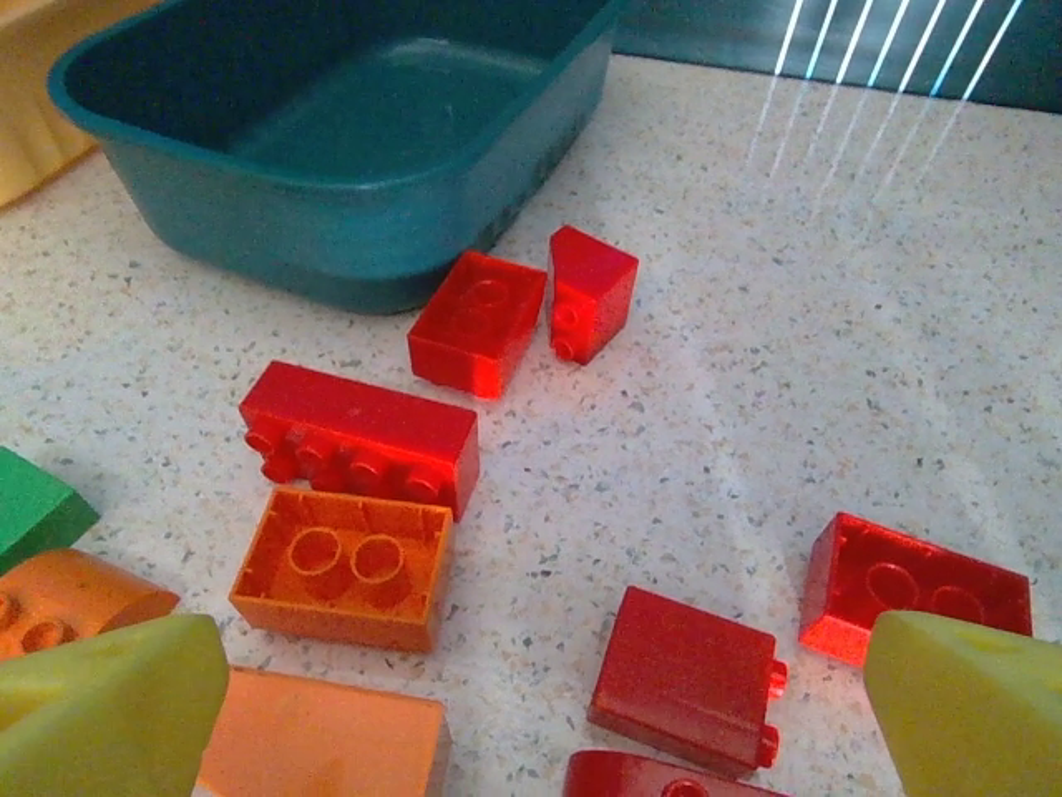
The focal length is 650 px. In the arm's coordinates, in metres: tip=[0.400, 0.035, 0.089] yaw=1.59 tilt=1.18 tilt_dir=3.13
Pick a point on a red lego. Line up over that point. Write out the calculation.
Red lego: pixel (687, 679)
Where the gripper would land: (523, 770)
Offset right in the image ≈ 0.038 m
Offset up in the image ≈ 0.016 m
Image right, in the arm's axes = (cos(yaw), sin(yaw)) = (cos(1.59), sin(1.59)) = (-0.019, 1.000)
Image up, in the arm's axes = (-sin(yaw), cos(yaw)) = (-1.000, -0.019)
Move = offset right * image right + offset up * image up = 0.038 * (-0.019, 1.000) + 0.016 * (-1.000, -0.019) = (-0.017, 0.038) m
New position = tip + move = (0.400, 0.035) + (-0.017, 0.038) = (0.383, 0.073) m
Distance to move = sqrt((-0.017)^2 + 0.038^2) = 0.042 m
Already lined up (within 0.02 m)? 0.042 >= 0.02, so no
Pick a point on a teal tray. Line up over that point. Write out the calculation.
Teal tray: pixel (319, 148)
Where the gripper would land: (523, 770)
Offset right in the image ≈ -0.102 m
Offset up in the image ≈ 0.266 m
Image right, in the arm's axes = (cos(yaw), sin(yaw)) = (cos(1.59), sin(1.59)) = (-0.019, 1.000)
Image up, in the arm's axes = (-sin(yaw), cos(yaw)) = (-1.000, -0.019)
Move = offset right * image right + offset up * image up = -0.102 * (-0.019, 1.000) + 0.266 * (-1.000, -0.019) = (-0.264, -0.107) m
New position = tip + move = (0.400, 0.035) + (-0.264, -0.107) = (0.136, -0.072) m
Distance to move = sqrt((-0.264)^2 + (-0.107)^2) = 0.285 m
Already lined up (within 0.02 m)? 0.285 >= 0.02, so no
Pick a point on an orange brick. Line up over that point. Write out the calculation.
Orange brick: pixel (341, 568)
Where the gripper would land: (523, 770)
Offset right in the image ≈ -0.047 m
Offset up in the image ≈ 0.041 m
Image right, in the arm's axes = (cos(yaw), sin(yaw)) = (cos(1.59), sin(1.59)) = (-0.019, 1.000)
Image up, in the arm's axes = (-sin(yaw), cos(yaw)) = (-1.000, -0.019)
Move = offset right * image right + offset up * image up = -0.047 * (-0.019, 1.000) + 0.041 * (-1.000, -0.019) = (-0.040, -0.048) m
New position = tip + move = (0.400, 0.035) + (-0.040, -0.048) = (0.360, -0.013) m
Distance to move = sqrt((-0.040)^2 + (-0.048)^2) = 0.062 m
Already lined up (within 0.02 m)? 0.062 >= 0.02, so no
